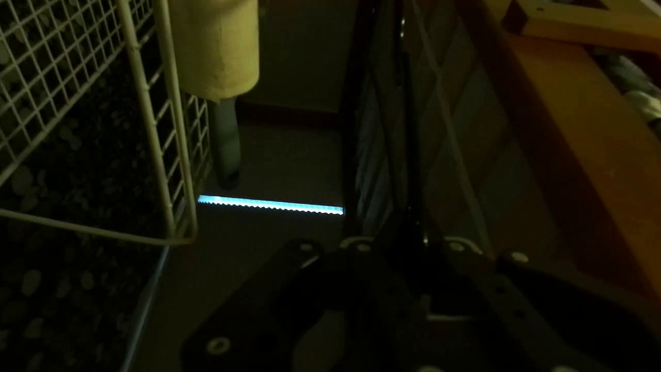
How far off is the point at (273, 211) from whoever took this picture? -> About 1.40 meters.
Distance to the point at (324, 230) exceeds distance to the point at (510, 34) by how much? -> About 0.98 meters.
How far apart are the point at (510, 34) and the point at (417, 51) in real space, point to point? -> About 0.45 meters.
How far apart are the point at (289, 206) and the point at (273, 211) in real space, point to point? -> About 0.06 meters.
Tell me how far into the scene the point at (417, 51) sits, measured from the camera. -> About 0.83 meters.
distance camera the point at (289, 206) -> About 1.41 meters.
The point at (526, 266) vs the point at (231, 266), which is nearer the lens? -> The point at (526, 266).
